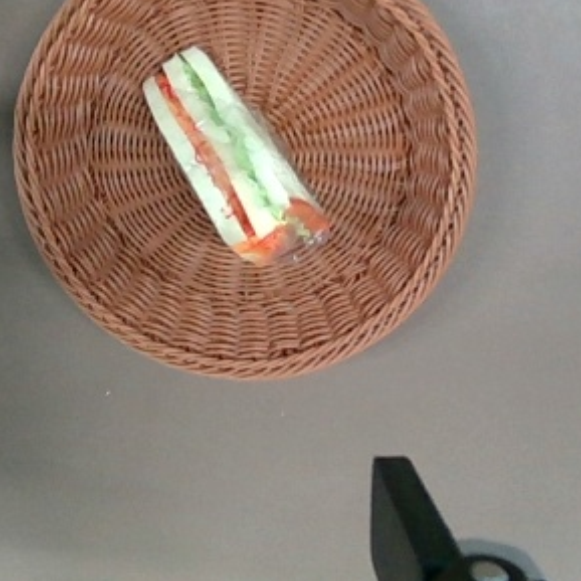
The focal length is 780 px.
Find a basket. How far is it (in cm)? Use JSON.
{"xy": [386, 282], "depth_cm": 51.4}
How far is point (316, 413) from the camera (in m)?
0.587
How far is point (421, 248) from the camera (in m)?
0.501
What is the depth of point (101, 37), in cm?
50.2
